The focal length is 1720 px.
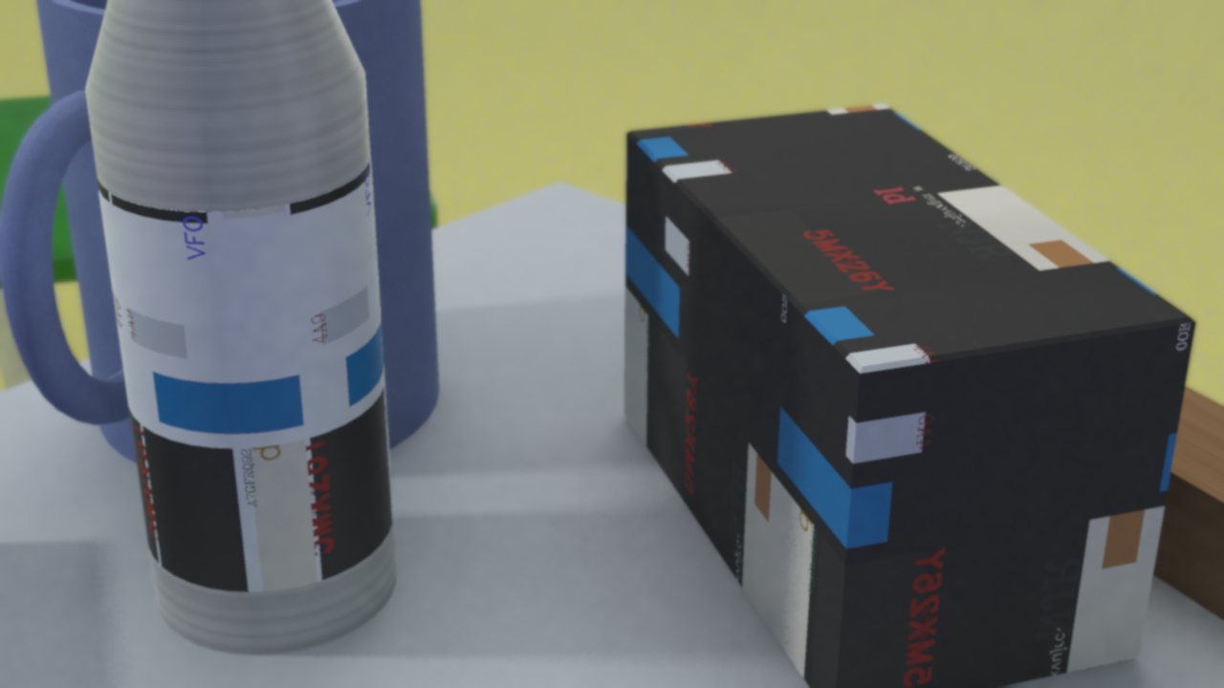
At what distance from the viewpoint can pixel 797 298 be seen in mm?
309

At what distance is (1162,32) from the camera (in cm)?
357.1

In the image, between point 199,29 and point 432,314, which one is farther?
point 432,314

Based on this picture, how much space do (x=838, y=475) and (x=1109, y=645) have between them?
74 mm

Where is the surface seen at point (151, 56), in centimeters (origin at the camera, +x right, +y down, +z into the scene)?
(-7.7, -4.8, 28.7)

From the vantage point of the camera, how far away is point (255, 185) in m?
0.29

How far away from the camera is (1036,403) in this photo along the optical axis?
0.30 metres

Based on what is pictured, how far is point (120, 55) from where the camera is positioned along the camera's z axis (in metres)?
0.29

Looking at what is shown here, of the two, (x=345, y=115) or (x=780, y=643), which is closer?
(x=345, y=115)

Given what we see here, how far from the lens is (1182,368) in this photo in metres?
0.31

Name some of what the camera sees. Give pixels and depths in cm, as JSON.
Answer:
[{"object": "box", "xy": [898, 398], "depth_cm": 29.0}]

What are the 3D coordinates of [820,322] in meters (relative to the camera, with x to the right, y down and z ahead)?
(0.037, -0.004, 0.300)

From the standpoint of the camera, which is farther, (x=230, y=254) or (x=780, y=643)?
(x=780, y=643)

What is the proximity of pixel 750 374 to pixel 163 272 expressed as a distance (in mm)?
112

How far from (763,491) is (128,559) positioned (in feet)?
0.45

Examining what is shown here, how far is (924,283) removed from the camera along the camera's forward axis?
315mm

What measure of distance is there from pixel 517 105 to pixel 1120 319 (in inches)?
113.21

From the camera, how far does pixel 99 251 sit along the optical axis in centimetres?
37.9
